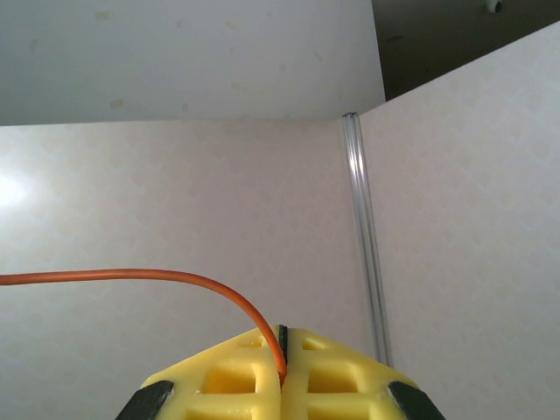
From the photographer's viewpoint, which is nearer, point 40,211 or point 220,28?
point 40,211

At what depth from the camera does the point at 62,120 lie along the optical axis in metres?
1.415

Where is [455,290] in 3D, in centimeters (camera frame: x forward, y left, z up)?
(71.5, -36.5, -16.3)

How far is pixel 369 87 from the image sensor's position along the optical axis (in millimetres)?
2265

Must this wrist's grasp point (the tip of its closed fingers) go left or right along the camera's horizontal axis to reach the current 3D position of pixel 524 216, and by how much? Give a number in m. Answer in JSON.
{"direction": "right", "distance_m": 0.404}

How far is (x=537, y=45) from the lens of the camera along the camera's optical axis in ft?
1.671

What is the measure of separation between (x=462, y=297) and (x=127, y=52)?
1.631 meters

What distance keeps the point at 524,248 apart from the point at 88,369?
790 mm

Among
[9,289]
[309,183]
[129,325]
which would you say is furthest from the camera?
[309,183]

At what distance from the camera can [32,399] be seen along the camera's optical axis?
0.582 metres

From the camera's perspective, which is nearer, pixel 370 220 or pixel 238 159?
pixel 238 159

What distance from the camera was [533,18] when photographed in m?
2.700

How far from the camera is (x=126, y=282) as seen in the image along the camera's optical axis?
64.9 cm

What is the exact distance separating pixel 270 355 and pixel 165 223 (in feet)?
2.128

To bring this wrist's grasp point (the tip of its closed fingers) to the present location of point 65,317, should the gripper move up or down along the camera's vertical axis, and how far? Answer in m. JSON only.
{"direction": "down", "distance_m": 0.149}

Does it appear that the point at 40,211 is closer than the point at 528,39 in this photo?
No

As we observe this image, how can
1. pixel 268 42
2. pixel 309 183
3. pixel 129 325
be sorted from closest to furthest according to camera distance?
pixel 129 325 → pixel 309 183 → pixel 268 42

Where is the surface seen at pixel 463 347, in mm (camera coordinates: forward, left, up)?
(720, -385, -284)

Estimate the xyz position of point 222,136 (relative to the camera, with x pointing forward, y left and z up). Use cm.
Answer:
(75.0, 12.5, 16.7)

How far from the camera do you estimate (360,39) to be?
224.8 centimetres

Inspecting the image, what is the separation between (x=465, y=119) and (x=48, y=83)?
5.074ft

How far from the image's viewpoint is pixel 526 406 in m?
0.623

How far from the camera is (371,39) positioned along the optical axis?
230.1 centimetres

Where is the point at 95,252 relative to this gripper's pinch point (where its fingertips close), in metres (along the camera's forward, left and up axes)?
(0.532, 0.336, -0.037)

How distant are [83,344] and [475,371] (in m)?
0.765

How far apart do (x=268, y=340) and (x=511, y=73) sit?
649 mm

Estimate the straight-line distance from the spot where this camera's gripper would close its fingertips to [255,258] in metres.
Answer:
0.690
